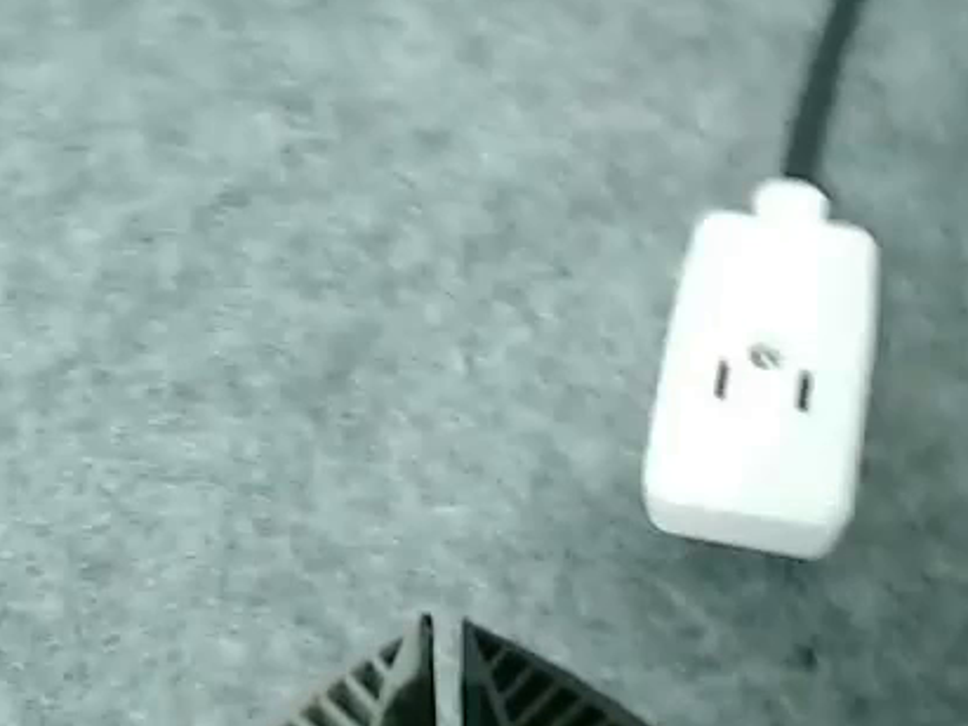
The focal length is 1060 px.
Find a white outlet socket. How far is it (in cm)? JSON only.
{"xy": [761, 390], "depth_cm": 15.3}
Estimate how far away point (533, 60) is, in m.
0.194
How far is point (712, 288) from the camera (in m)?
0.159
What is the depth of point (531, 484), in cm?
17.9
